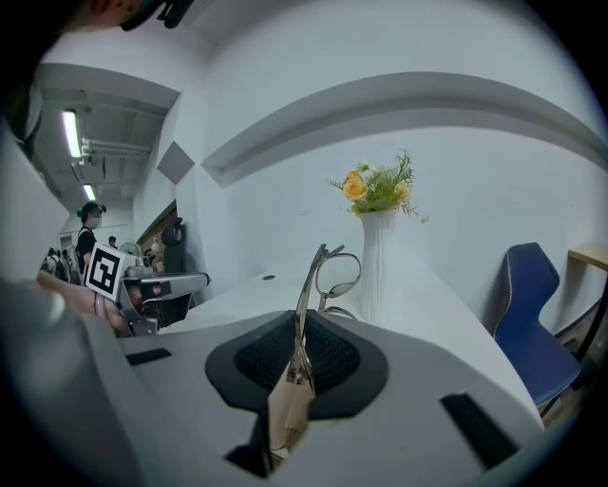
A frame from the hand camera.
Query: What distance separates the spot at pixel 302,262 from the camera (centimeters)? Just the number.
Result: 70.4
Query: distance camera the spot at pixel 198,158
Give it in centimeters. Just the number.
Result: 73.5
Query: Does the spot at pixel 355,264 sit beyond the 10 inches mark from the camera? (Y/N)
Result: Y.
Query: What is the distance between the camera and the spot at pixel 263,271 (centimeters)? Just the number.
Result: 82.6
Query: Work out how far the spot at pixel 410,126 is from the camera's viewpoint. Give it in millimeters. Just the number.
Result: 411
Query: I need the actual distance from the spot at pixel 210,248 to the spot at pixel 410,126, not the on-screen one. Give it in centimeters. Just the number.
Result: 121.3
